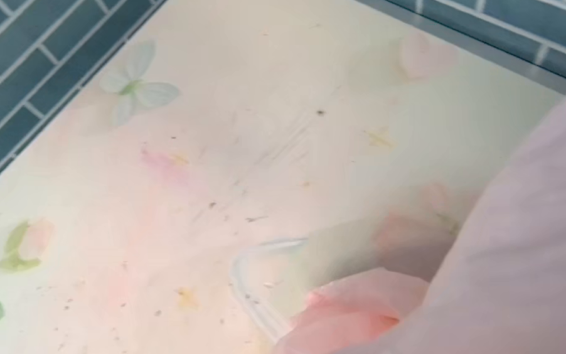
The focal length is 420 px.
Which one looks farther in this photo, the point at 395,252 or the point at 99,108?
the point at 99,108

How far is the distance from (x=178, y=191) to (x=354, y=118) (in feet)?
0.607

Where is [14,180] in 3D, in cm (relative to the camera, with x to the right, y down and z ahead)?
(-32.1, 0.4, 47.3)

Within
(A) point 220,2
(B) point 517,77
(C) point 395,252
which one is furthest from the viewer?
(A) point 220,2

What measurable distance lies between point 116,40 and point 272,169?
0.337 m

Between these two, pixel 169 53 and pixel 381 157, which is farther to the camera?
pixel 169 53

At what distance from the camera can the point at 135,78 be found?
499 millimetres

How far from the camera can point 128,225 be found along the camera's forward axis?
417 millimetres

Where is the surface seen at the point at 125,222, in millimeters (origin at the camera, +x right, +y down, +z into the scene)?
(-162, 44, 418)

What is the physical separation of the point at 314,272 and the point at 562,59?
281 millimetres

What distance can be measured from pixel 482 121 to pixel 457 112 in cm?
2.1

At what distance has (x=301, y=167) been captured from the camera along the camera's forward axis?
0.404 meters

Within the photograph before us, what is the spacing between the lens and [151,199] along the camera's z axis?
1.390ft

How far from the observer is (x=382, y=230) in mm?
365

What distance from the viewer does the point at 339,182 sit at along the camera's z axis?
0.391 meters

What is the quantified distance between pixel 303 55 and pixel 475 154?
192mm

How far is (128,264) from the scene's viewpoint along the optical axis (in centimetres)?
39.8

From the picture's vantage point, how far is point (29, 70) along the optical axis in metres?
0.507

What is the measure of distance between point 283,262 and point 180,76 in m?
0.243

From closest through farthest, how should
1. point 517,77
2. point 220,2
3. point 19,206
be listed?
1. point 517,77
2. point 19,206
3. point 220,2

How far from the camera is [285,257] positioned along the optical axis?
1.219 ft

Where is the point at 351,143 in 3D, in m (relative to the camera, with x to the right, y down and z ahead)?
(0.061, -0.029, 0.405)
